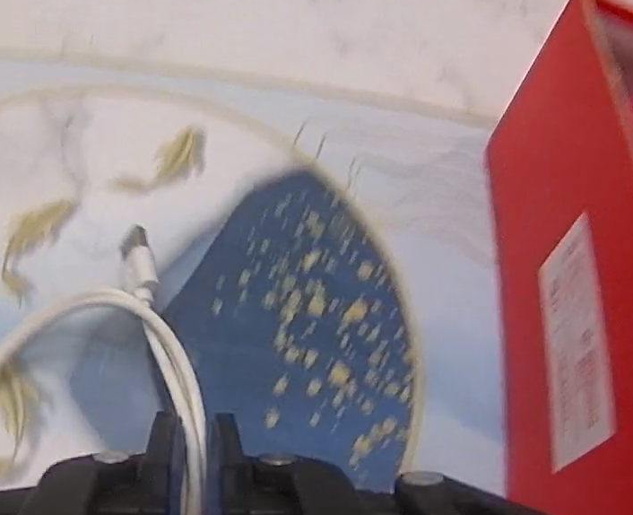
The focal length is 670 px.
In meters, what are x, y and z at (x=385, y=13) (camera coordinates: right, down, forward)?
(0.046, -0.147, 0.386)

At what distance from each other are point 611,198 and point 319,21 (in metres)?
0.22

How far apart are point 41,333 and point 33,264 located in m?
0.03

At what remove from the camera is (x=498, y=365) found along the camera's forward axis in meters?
0.26

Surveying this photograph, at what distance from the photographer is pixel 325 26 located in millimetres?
363

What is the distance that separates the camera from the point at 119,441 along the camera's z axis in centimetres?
20.8

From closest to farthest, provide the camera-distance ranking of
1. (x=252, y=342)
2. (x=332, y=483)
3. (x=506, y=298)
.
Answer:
1. (x=332, y=483)
2. (x=252, y=342)
3. (x=506, y=298)

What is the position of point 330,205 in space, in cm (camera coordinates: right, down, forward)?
(0.6, -2.2, 28.8)

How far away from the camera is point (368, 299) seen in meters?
0.27

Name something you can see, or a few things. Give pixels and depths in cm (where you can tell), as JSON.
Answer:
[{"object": "coiled white cable", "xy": [189, 415]}, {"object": "red cardboard box", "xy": [586, 306], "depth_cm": 20.6}]

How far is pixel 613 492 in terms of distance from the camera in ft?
0.55

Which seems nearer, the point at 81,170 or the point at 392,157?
the point at 81,170

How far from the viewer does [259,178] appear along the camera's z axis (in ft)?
0.94

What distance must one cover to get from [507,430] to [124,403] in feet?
0.47

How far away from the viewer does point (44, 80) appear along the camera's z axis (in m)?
0.29

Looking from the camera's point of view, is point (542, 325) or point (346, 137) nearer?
point (542, 325)

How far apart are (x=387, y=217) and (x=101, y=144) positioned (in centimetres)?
12.9

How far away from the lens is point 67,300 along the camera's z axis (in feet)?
0.76
